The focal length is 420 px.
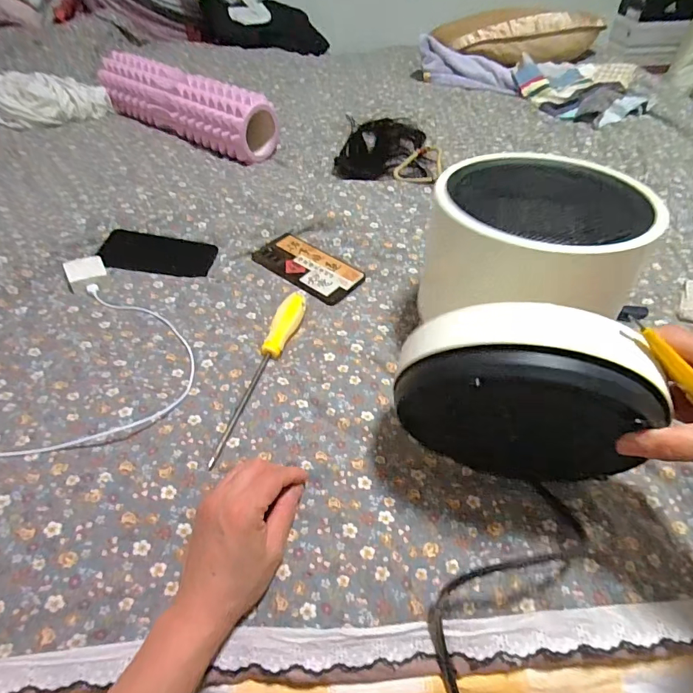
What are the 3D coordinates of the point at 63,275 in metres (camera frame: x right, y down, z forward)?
(-0.375, -0.094, 0.557)

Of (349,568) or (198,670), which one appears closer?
(198,670)

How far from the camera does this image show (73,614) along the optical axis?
312 millimetres

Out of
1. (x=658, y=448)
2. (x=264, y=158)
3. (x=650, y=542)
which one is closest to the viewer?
(x=658, y=448)

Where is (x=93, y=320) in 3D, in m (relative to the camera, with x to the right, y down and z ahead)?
(-0.307, -0.031, 0.510)

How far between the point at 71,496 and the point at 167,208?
0.479m

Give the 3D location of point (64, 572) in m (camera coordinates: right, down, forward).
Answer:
(-0.216, 0.173, 0.322)

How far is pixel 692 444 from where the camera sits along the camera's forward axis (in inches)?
10.03

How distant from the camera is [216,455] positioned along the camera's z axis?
390 millimetres

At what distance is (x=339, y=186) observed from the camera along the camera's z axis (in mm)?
689

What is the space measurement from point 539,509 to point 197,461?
31.0 centimetres

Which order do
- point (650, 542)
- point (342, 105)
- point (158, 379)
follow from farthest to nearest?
1. point (342, 105)
2. point (158, 379)
3. point (650, 542)

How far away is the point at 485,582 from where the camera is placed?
334 mm

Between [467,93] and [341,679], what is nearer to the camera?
[341,679]

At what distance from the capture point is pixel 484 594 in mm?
331

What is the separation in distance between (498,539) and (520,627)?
0.062 metres

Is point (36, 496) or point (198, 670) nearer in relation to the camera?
point (198, 670)

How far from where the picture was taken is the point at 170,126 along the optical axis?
881 mm

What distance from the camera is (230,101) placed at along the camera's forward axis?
2.589 ft

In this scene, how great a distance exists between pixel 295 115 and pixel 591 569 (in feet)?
3.300

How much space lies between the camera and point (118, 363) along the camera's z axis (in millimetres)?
464

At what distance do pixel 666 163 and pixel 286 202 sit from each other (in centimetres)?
70.4

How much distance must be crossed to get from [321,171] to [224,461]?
0.610m
